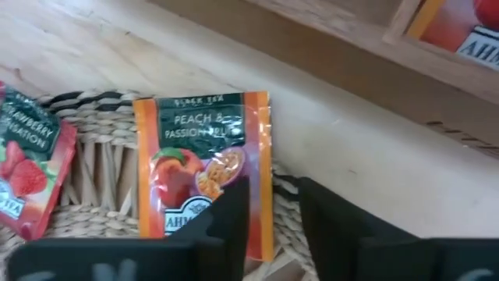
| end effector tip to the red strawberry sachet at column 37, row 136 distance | 127 mm. |
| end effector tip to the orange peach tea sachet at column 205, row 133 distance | 40 mm. |
